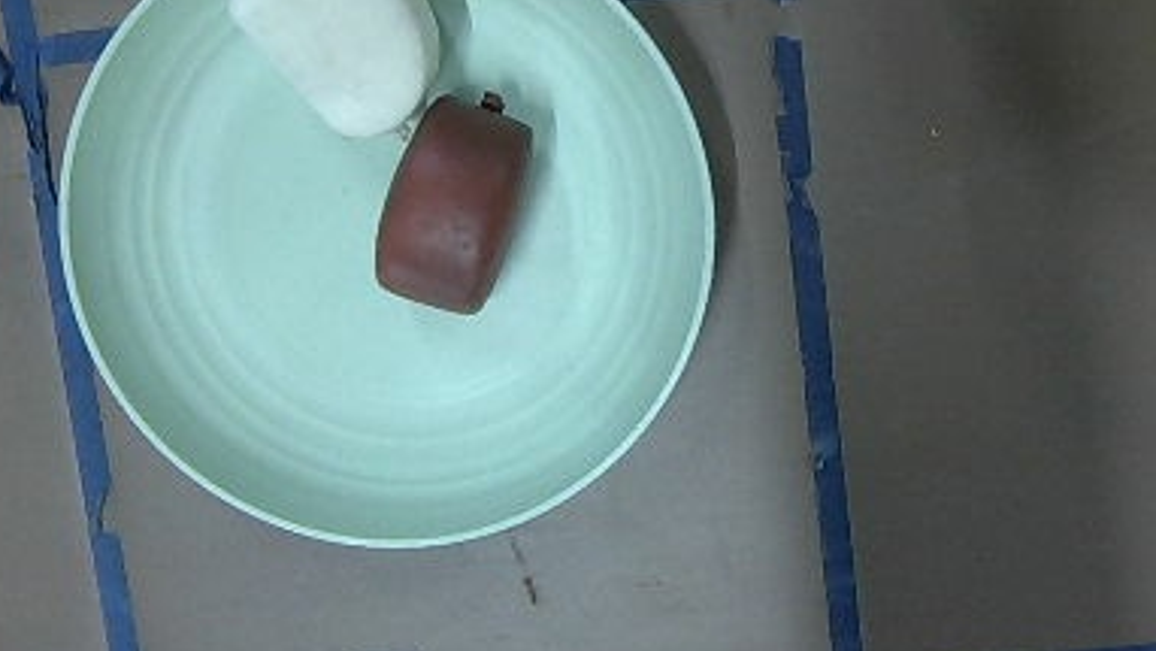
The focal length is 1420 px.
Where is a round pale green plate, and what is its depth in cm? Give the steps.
Pixel: (355, 416)
Edges: (62, 222), (712, 222)
Size in the image = 712 - 62 = 650 px
True size ≈ 19.8 cm
Distance = focal length × true size / size in the image = 1420 × 19.8 / 650 = 43.3 cm
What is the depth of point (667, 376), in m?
0.437
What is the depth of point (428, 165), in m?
0.406
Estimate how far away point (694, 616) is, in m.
0.476
